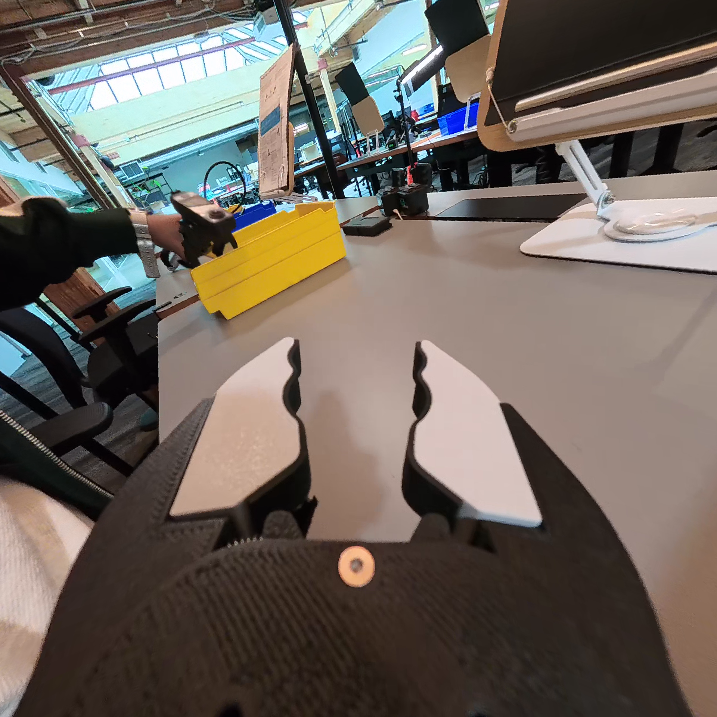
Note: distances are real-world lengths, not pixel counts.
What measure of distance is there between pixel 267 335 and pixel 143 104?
706.7 cm

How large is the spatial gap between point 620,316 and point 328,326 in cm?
30.4

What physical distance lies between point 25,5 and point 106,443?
230.20 inches

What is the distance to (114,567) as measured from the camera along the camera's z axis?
0.053 m

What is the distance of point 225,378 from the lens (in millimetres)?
384

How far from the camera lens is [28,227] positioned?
436mm

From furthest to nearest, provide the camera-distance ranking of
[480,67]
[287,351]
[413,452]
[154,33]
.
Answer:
[154,33]
[480,67]
[287,351]
[413,452]

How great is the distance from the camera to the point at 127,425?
178.0 cm

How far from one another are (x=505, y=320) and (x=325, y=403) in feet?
0.639

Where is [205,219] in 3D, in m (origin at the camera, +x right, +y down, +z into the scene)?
(-0.237, -0.216, 0.466)

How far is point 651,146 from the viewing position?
2287 mm

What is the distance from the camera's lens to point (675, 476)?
0.155m

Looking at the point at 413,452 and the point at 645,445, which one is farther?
the point at 645,445

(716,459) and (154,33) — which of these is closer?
(716,459)

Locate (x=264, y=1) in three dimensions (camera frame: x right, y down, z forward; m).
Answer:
(-1.406, -5.325, 4.484)

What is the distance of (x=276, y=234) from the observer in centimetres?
51.5

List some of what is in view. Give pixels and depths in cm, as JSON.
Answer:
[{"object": "bench", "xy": [485, 329], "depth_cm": 29.6}, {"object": "yellow bin", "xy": [271, 264], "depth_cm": 53.5}]

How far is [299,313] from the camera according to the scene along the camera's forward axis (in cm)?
46.8
